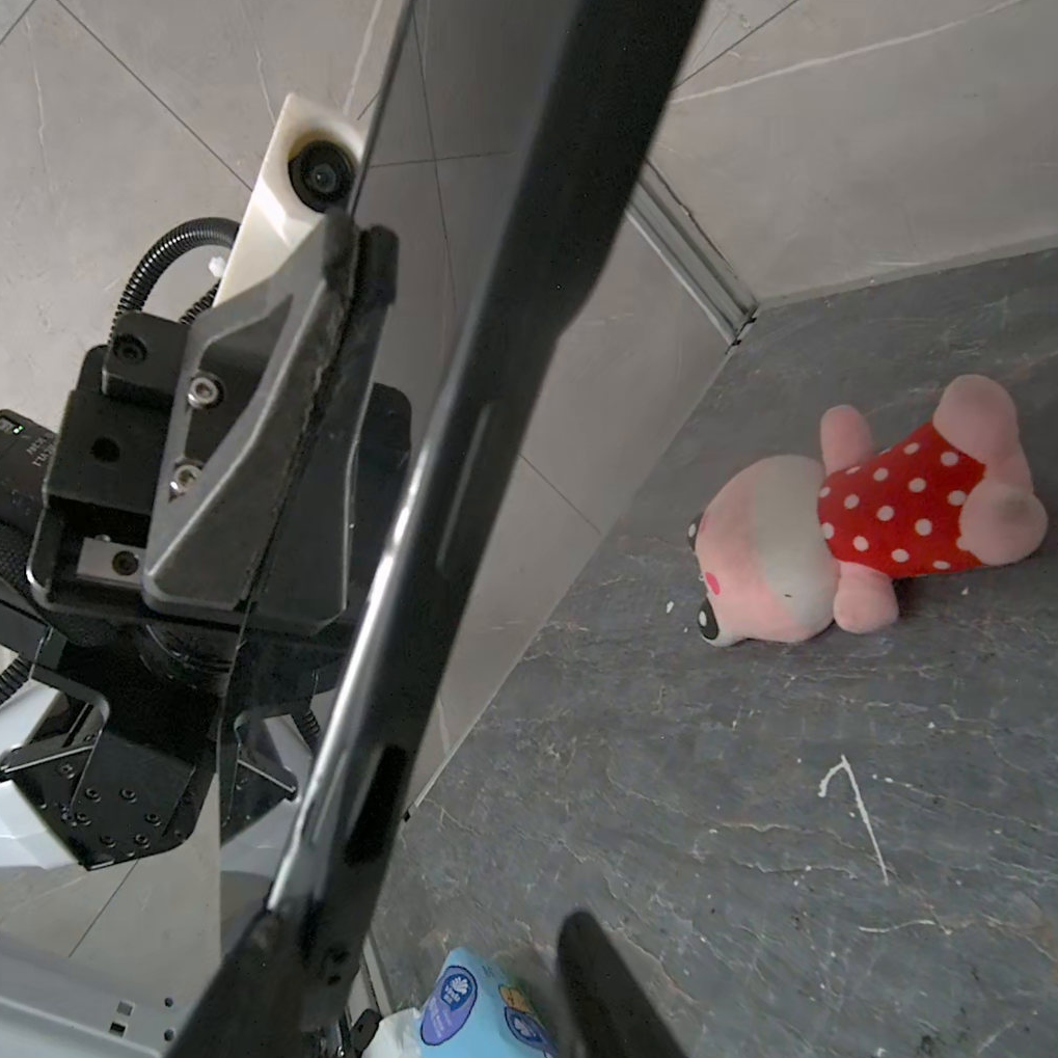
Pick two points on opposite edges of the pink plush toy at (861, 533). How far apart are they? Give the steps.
True size ≈ 12.7 cm
Edge pixels: (826, 413), (888, 624)
Size in the image = √((888 - 826)² + (624 - 413)²) = 220 px
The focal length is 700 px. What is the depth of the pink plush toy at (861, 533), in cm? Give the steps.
Depth = focal length × true size / size in the image = 700 × 12.7 / 220 = 40.4 cm
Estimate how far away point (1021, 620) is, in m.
0.358
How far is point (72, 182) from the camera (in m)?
0.606
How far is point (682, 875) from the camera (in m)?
0.424
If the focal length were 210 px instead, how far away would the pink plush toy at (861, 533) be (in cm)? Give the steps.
Depth = focal length × true size / size in the image = 210 × 12.7 / 220 = 12.1 cm
